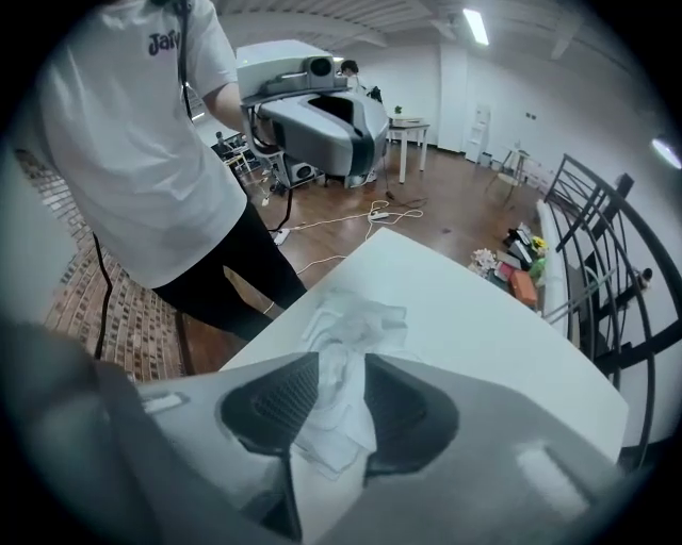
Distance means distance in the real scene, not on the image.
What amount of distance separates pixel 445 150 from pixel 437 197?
2.826m

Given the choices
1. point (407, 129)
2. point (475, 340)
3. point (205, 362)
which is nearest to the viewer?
point (475, 340)

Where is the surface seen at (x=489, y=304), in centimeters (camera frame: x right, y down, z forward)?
(24.1, 5.1, 20.6)

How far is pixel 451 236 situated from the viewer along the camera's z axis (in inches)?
53.14

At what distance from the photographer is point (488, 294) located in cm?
21.7

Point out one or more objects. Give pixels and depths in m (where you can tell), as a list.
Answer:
- bench (501, 331)
- pack (362, 318): 0.225 m
- crumpled wet wipe (339, 397)

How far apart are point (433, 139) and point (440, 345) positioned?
5026 mm

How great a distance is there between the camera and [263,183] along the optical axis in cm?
296.7

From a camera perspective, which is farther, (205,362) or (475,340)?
(205,362)

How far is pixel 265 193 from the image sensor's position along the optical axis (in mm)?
2609

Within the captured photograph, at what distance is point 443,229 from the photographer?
1.419 meters

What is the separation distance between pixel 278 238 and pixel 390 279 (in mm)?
1640

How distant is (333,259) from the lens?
1380mm

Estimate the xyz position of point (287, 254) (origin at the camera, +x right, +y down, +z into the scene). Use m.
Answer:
(-0.536, -0.184, 1.513)

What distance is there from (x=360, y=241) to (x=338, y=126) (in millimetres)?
1419

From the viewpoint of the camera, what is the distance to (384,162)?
269.4 cm

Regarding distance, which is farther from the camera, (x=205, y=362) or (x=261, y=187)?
(x=261, y=187)

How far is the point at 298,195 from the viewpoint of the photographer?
89.89 inches
